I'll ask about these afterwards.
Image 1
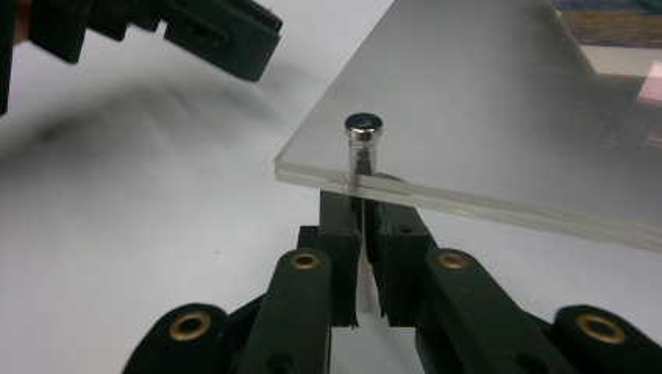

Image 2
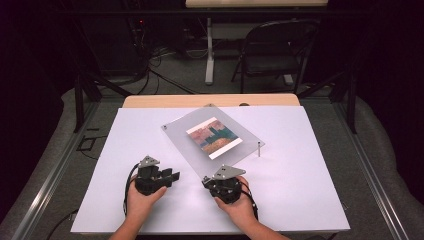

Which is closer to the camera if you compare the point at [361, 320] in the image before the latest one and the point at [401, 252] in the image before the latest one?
The point at [401, 252] in the image before the latest one

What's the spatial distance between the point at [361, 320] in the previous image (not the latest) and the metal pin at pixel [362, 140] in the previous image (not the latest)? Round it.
6cm

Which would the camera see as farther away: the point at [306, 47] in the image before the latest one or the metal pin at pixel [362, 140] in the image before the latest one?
The point at [306, 47] in the image before the latest one

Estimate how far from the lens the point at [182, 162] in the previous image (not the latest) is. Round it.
17cm

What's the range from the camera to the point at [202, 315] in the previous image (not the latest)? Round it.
6cm

